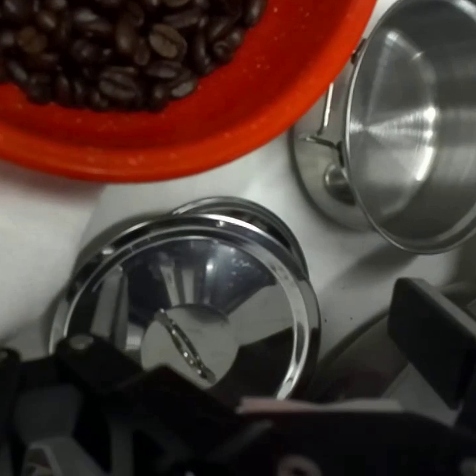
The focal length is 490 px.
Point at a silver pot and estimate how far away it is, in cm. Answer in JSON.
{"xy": [416, 184], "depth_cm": 22.6}
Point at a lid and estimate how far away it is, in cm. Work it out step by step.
Pixel: (192, 291)
Edge pixels: (82, 265), (316, 337)
Size in pixels = √((316 − 82)² + (337 − 265)²) = 245 px
Actual size ≈ 9.2 cm
Distance from the camera = focal length × actual size / size in pixels = 490 × 9.2 / 245 = 18.4 cm
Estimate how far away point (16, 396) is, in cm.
9.8
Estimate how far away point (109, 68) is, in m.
0.143
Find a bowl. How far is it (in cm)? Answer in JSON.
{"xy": [77, 144], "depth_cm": 11.3}
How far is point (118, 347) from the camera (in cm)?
12.5
